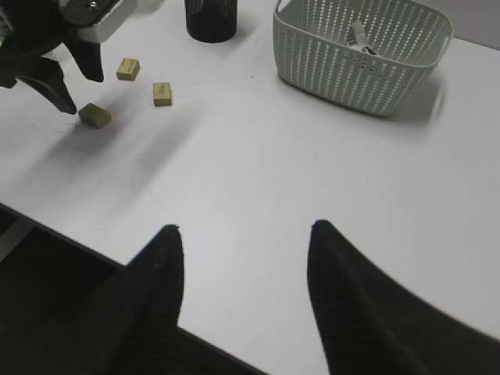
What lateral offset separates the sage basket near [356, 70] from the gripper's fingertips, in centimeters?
right by 13.2 cm
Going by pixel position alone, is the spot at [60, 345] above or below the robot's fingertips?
below
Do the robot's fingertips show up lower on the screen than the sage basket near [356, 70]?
yes
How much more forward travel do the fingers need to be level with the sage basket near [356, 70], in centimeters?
approx. 34.8 cm
